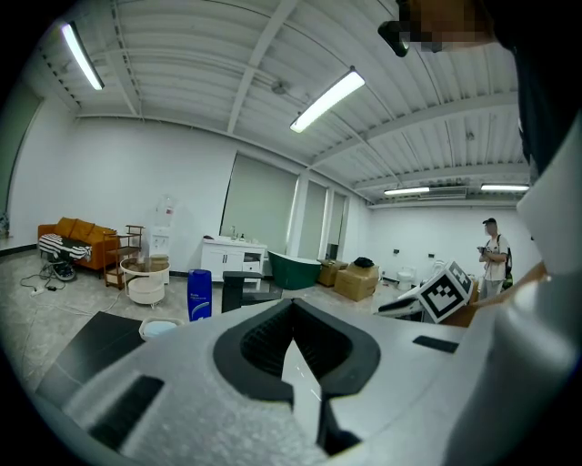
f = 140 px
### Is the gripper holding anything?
No object is clearly visible in it

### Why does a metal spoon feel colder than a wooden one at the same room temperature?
Metal conducts heat away from your hand faster than wood does.

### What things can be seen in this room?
An orange sofa, a white cabinet, a green bathtub, cardboard boxes, a blue cylinder-like object, a cube with a black and white marker, and a person standing at the right.

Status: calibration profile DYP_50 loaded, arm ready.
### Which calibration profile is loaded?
DYP_50

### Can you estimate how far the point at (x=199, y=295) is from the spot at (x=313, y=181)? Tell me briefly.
That's roughly 375 cm.

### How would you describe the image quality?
Wide fisheye view, slightly soft, dark corners

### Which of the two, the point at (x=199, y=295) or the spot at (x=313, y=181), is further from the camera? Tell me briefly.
The spot at (x=313, y=181) is further.

